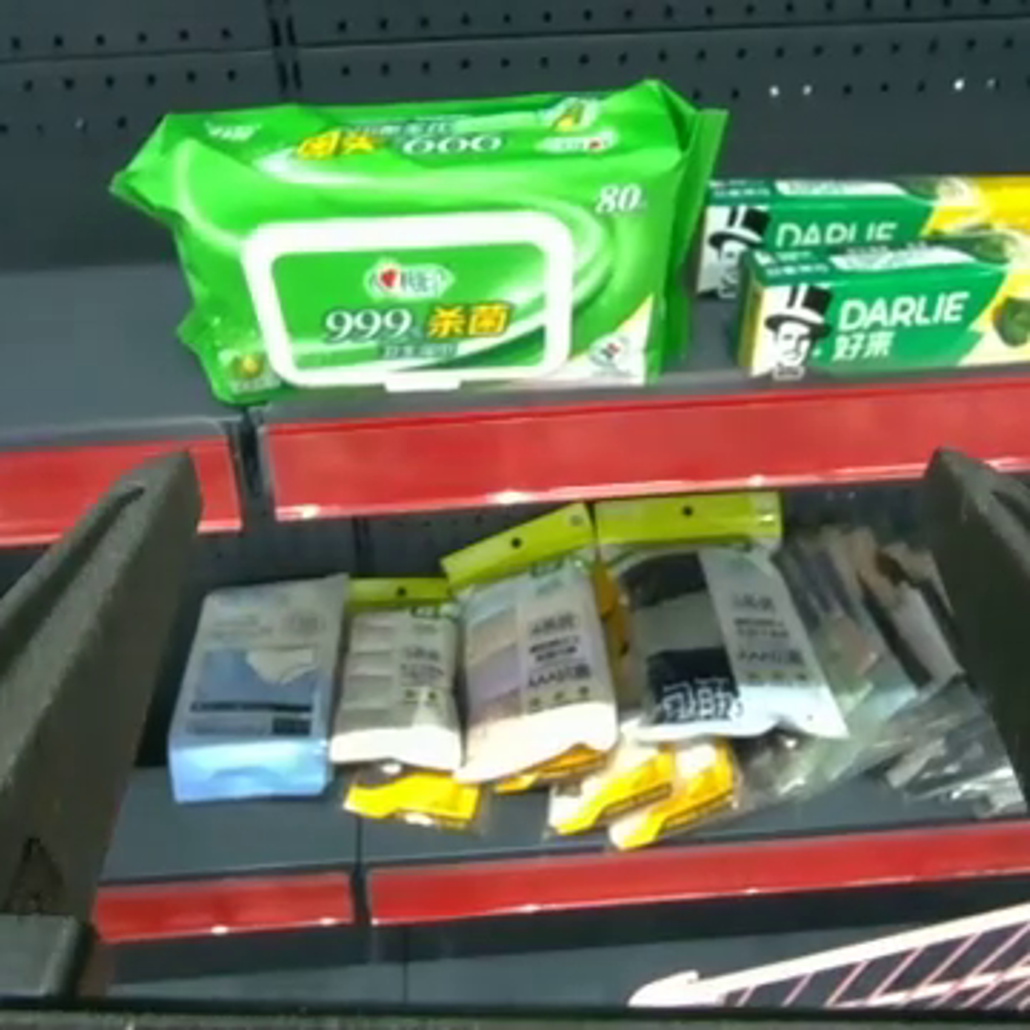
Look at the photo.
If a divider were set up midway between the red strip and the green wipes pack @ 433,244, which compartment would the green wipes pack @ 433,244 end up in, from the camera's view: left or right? left
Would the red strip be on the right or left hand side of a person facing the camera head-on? left
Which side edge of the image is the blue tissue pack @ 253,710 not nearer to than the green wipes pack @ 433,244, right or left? right
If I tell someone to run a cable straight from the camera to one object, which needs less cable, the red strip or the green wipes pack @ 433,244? the green wipes pack
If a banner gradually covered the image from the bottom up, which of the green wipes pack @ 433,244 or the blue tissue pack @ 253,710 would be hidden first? the blue tissue pack
